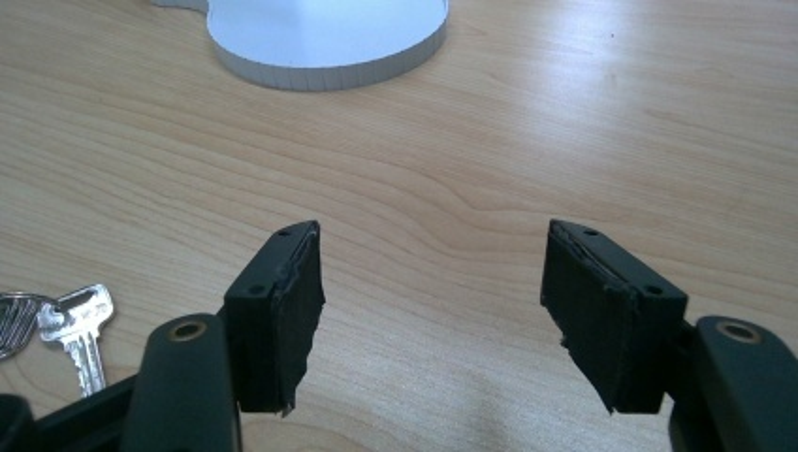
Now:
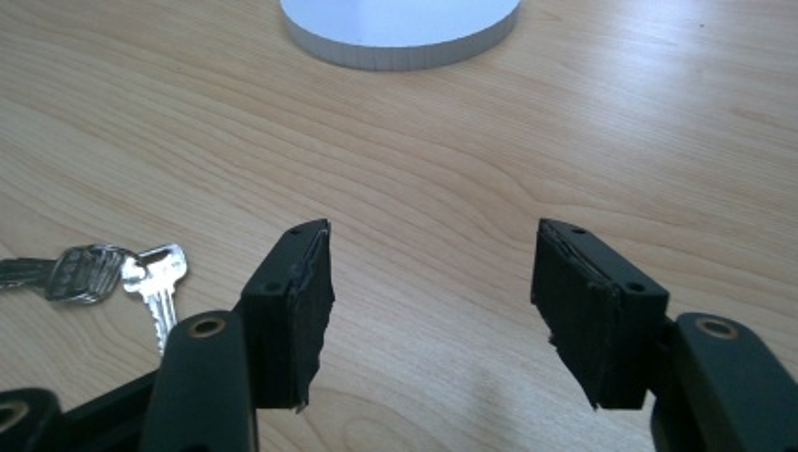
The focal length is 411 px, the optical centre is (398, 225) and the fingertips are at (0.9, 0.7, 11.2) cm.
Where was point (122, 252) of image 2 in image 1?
[37, 298]
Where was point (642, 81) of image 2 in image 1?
[564, 88]
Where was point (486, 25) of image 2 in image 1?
[413, 42]
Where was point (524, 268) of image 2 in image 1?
[464, 275]
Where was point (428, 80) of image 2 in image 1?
[361, 97]
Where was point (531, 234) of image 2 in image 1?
[470, 241]
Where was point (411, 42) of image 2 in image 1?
[342, 61]
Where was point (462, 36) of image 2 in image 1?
[392, 53]
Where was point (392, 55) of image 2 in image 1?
[324, 75]
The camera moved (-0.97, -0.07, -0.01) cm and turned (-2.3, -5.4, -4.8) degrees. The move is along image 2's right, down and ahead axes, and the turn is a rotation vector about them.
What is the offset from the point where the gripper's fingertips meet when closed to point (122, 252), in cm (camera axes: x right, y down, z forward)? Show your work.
Match in image 1: (37, 298)
Lens distortion: small
Without the rotation = (37, 298) rotated by (2.3, 5.4, 4.8) degrees = (98, 250)
Parallax in x = 98 - 122 = -24 px
Pixels from centre = 98 - 398 = -300 px
Depth = (focal length × move right - pixels from centre × move ahead) / parallax = (411 × (-0.97) - (-300) × (-0.01)) / (-24) = (-398.67 - 3) / (-24) = -401.67 / (-24) = 16.7 cm
Right of the camera = (x - centre x) × depth / focal length = (122 - 398) × 16.7 / 411 = -11.2 cm
Down from the camera = (y - centre y) × depth / focal length = (252 - 225) × 16.7 / 411 = 1.1 cm
Offset = (right, down, depth) - fingertips = (-11.2, 1.1, 16.7) - (0.9, 0.7, 11.2) = (-12.1, 0.4, 5.5) cm
Between the fingers? no
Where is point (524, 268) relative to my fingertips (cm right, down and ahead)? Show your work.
Match in image 1: (464, 275)
Lens distortion: small
Without the rotation = (464, 275) rotated by (2.3, 5.4, 4.8) degrees = (500, 266)
Parallax in x = 500 - 524 = -24 px
Pixels from centre = 500 - 398 = 102 px
Depth = (focal length × move right - pixels from centre × move ahead) / parallax = (411 × (-0.97) - 102 × (-0.01)) / (-24) = (-398.67 - (-1.02)) / (-24) = -397.65 / (-24) = 16.6 cm
Right of the camera = (x - centre x) × depth / focal length = (524 - 398) × 16.6 / 411 = 5.1 cm
Down from the camera = (y - centre y) × depth / focal length = (268 - 225) × 16.6 / 411 = 1.7 cm
Offset = (right, down, depth) - fingertips = (5.1, 1.7, 16.6) - (0.9, 0.7, 11.2) = (4.2, 1.0, 5.4) cm
Between the fingers? no
